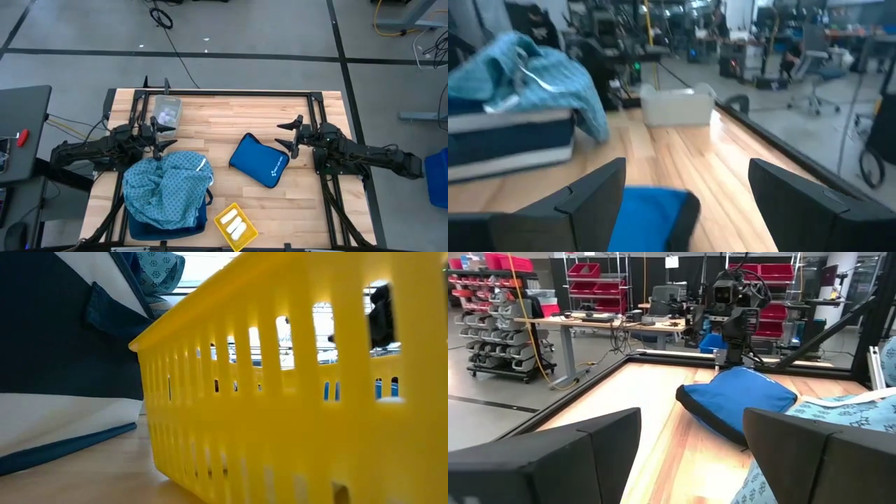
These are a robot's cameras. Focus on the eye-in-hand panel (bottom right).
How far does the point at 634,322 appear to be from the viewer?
2.133 metres

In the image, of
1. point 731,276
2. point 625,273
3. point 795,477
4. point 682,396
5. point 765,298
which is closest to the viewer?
point 795,477

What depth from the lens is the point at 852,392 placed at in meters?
0.595

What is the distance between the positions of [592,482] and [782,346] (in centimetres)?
412.2

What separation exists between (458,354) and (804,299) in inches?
226.08

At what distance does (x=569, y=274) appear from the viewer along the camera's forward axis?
4.363m

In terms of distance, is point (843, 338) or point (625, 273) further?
point (625, 273)

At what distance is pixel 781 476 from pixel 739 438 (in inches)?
11.90

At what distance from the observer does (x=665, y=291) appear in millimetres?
2689

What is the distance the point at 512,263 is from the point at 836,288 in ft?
13.766

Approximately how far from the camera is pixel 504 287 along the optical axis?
2.362 meters

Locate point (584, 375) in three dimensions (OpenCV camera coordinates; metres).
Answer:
(-1.181, -0.058, 2.999)

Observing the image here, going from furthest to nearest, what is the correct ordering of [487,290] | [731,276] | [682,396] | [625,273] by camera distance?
[625,273] → [487,290] → [731,276] → [682,396]

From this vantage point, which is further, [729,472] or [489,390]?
[489,390]

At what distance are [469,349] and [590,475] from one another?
371.1 cm

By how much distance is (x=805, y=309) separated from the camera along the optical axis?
11.429 ft

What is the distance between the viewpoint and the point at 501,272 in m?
2.303

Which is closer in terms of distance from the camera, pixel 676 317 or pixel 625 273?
pixel 676 317

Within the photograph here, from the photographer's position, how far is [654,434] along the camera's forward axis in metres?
0.415

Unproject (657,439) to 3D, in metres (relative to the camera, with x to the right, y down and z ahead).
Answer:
(-0.029, 0.105, 0.401)

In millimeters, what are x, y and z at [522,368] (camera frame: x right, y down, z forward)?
(-1768, -133, 2624)

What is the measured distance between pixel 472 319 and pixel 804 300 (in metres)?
4.564

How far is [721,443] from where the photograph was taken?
1.276ft
